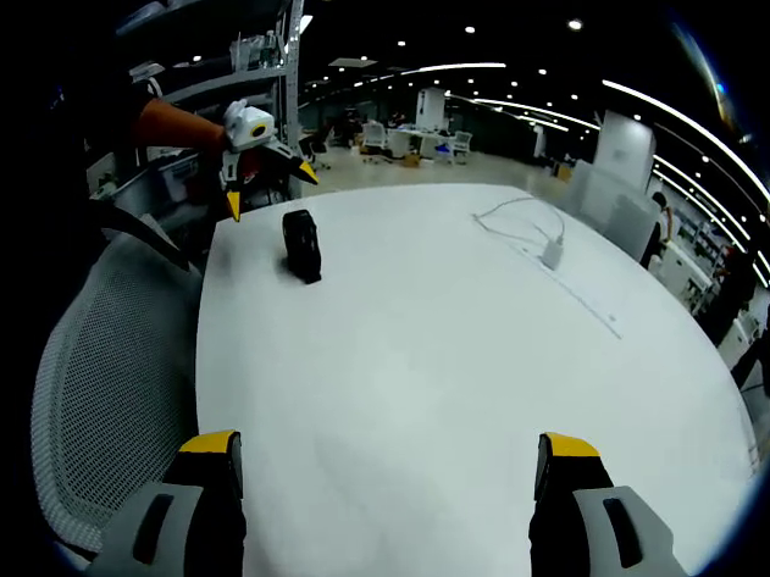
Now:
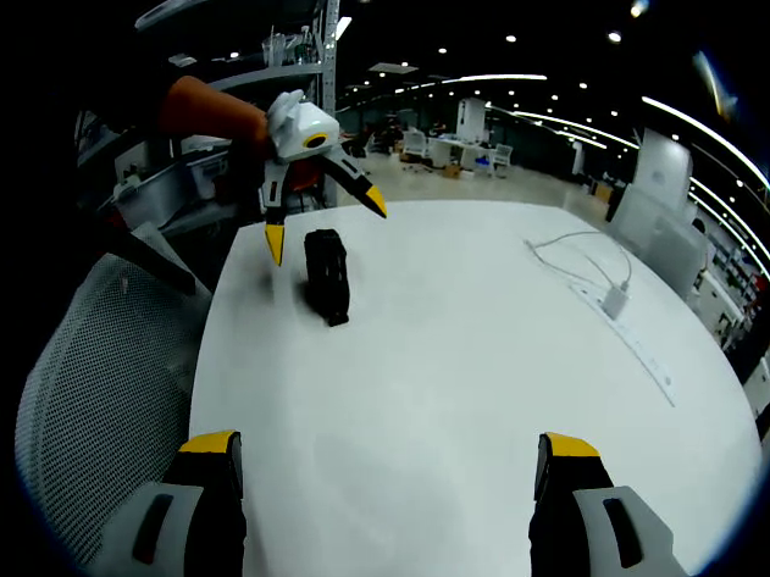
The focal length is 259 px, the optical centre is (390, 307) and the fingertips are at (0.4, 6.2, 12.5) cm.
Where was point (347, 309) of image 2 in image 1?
[320, 269]
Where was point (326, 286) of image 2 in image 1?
[303, 255]
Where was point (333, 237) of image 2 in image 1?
[306, 215]
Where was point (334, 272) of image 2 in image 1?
[308, 240]
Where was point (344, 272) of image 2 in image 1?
[316, 240]
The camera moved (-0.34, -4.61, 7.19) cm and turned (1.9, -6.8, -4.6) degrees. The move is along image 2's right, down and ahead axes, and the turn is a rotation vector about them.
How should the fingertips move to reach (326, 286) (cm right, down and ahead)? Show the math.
Same point in image 1: (303, 255)
Lens distortion: too large to triangulate
Depth ~ 28.5 cm
Right of the camera ~ -7.2 cm
Down from the camera ~ -2.4 cm
Offset = (right, down, depth) - fingertips = (-7.2, -2.4, 28.5) - (0.4, 6.2, 12.5) = (-7.6, -8.6, 16.0) cm
If I closed now, would that point be between the fingertips? no
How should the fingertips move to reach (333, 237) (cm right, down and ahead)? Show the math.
Same point in image 1: (306, 215)
Lens distortion: too large to triangulate
Depth ~ 29.2 cm
Right of the camera ~ -6.7 cm
Down from the camera ~ -8.3 cm
Offset = (right, down, depth) - fingertips = (-6.7, -8.3, 29.2) - (0.4, 6.2, 12.5) = (-7.1, -14.5, 16.7) cm
If I closed now, would that point be between the fingertips? no
